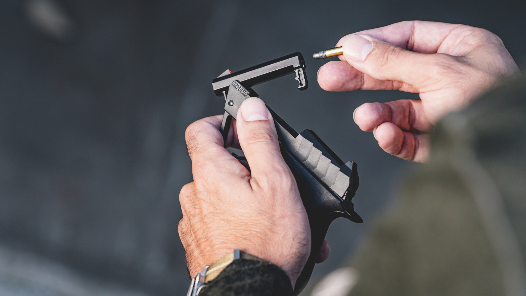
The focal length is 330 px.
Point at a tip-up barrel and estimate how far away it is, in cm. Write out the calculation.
Location: (265, 73)
Endpoints: (212, 84), (304, 65)
Apparent size = sqrt((304 - 212)^2 + (84 - 65)^2) = 94 px
True size: about 6.4 cm
Depth = focal length * true size / apparent size = 330 * 6.4 / 94 = 22.5 cm
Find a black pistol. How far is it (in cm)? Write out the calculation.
Location: (298, 153)
Endpoints: (252, 67), (332, 221)
Apparent size = sqrt((332 - 252)^2 + (221 - 67)^2) = 174 px
True size: about 10.9 cm
Depth = focal length * true size / apparent size = 330 * 10.9 / 174 = 20.7 cm
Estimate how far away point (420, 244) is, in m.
0.09
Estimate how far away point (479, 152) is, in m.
0.09
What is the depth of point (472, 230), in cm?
8.8
